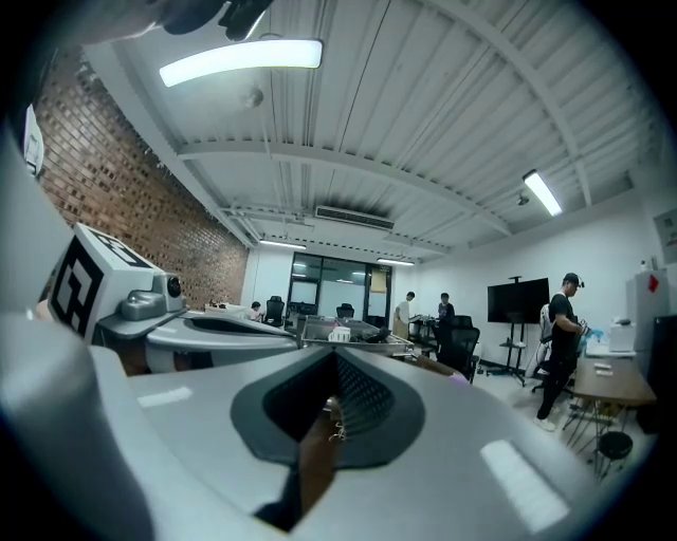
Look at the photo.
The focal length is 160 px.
What's the depth to the point at <326, 160>?
(A) 3719mm (B) 13589mm (C) 1945mm (D) 7109mm
(C) 1945mm
Does the point at <277, 395> appear deeper in the image than the point at <341, 359>?
(A) Yes (B) No
(B) No
What's the depth to the point at <396, 114>?
(A) 11441mm (B) 5616mm (C) 2756mm (D) 1353mm
(D) 1353mm
The point at <326, 160> and the point at <352, 398>: distance?
(A) 3366mm (B) 2348mm (C) 4827mm
(B) 2348mm
Given 60mm, is the point at <294, 367> nearer the camera than that?
(A) Yes (B) No
(B) No
The point at <352, 398> is it farther from camera than the point at <362, 163>?
(A) No (B) Yes
(A) No
Determine the distance from the point at <277, 395> to the point at <341, 359>.
(A) 34mm (B) 51mm (C) 23mm (D) 16mm
(B) 51mm
